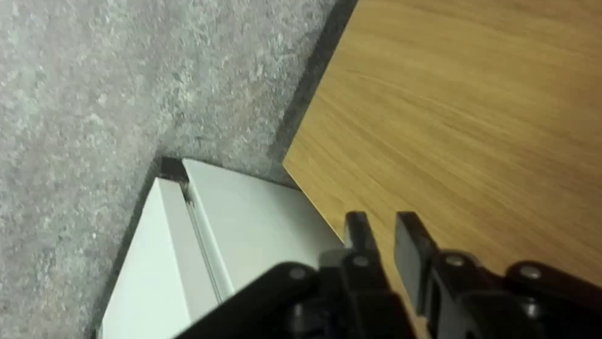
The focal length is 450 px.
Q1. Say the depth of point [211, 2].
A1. Close to 74.3 centimetres.

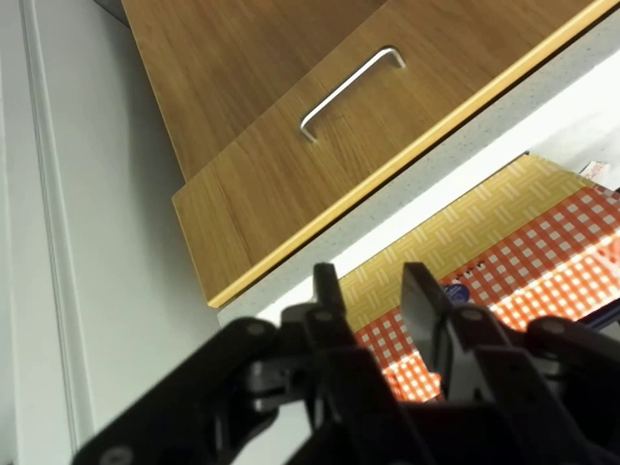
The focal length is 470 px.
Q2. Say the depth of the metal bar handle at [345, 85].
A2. Close to 42.8 centimetres.

